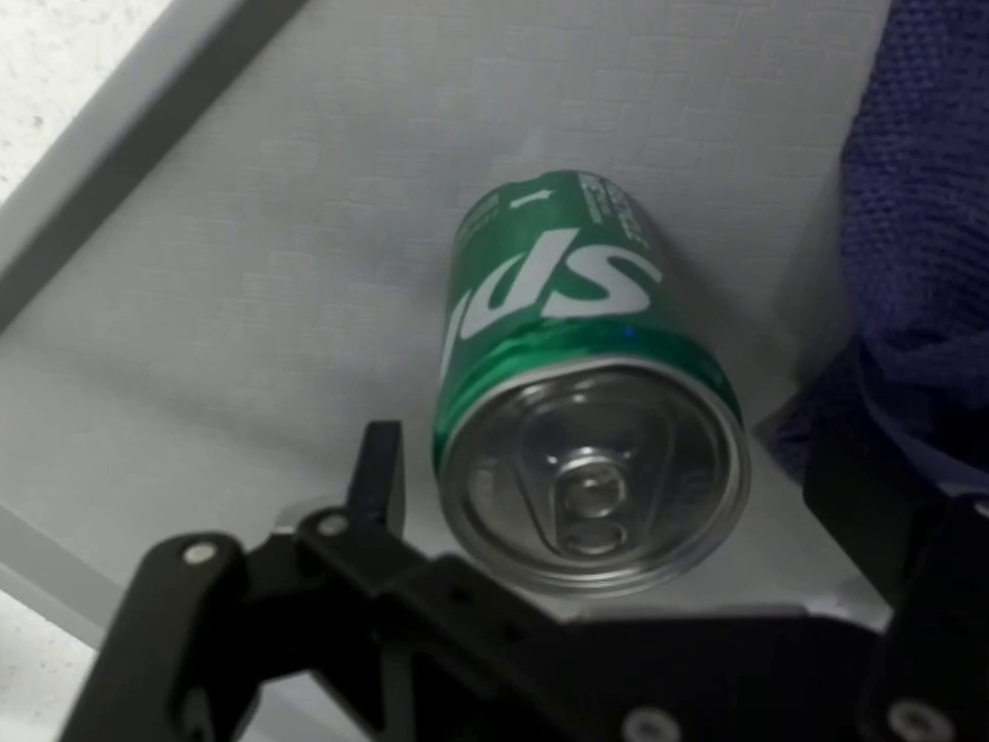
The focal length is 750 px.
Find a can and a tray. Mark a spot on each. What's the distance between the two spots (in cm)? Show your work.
Can: pixel (592, 462), depth ≈ 13.2 cm
Tray: pixel (130, 382), depth ≈ 25.0 cm
Gap in the image plane ≈ 13.4 cm
Depth gap = 25.0 - 13.2 = 11.8 cm
Total distance = √(gap in the image plane² + depth gap²) = √(13.4² + 11.8²) = 17.9 cm
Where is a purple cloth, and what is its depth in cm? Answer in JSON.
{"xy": [977, 367], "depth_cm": 18.4}
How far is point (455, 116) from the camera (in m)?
0.203
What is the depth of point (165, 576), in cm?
10.1
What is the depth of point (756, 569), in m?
0.278
